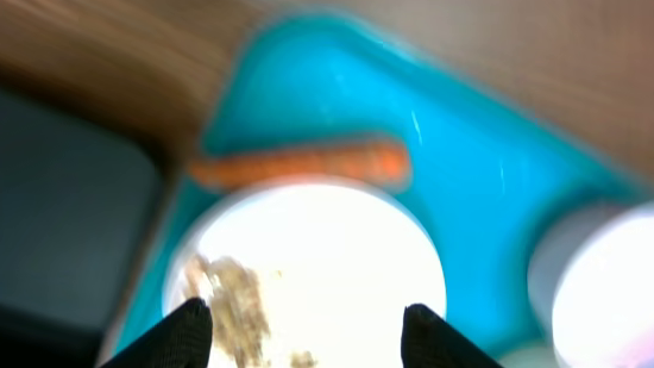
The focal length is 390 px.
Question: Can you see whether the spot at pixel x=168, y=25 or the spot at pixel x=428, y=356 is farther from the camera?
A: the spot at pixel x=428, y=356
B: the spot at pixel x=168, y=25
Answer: B

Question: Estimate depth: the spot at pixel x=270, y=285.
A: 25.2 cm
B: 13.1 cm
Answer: A

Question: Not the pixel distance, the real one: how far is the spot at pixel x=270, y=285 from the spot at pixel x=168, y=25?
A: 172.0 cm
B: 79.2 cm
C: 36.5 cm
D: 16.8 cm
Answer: D

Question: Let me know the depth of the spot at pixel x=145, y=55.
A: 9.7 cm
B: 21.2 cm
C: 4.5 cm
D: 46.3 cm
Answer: B

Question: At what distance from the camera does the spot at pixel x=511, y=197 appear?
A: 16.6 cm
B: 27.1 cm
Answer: B

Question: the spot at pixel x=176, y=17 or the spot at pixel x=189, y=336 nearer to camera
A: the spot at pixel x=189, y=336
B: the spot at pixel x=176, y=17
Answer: A

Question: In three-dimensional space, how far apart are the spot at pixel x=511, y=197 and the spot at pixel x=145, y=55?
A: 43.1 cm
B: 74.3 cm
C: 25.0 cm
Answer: C

